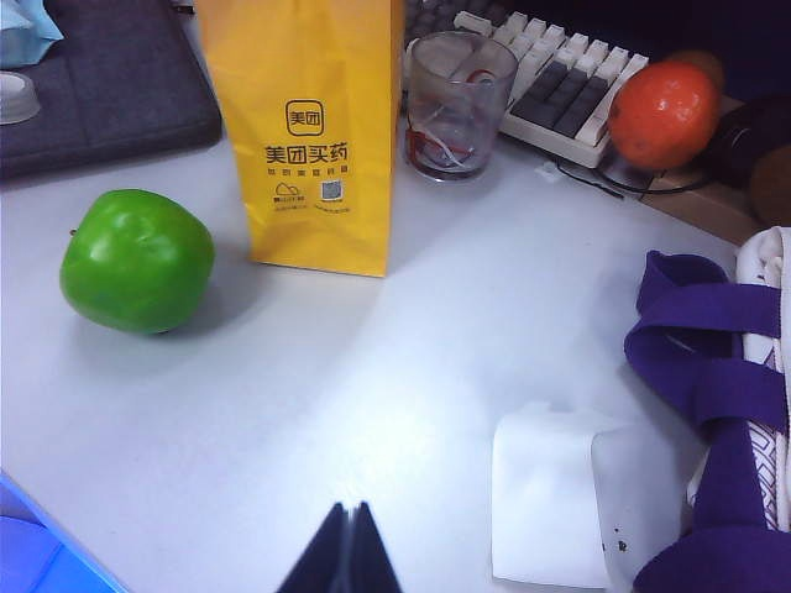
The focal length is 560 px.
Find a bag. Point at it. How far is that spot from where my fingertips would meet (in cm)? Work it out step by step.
Where the fingertips would meet: at (350, 513), depth ≈ 9.6 cm
Bag: at (305, 71), depth ≈ 27.3 cm
Ahead = object depth - fingertip depth = 27.3 - 9.6 = 17.7 cm
Right of the fingertips ≈ -3.8 cm
Down from the fingertips ≈ -14.6 cm
Distance = √(ahead² + right² + down²) = √(17.7² + (-3.8)² + (-14.6)²) = 23.3 cm
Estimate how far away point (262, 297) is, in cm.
36.9
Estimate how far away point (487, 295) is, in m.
0.389
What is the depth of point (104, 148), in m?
0.422
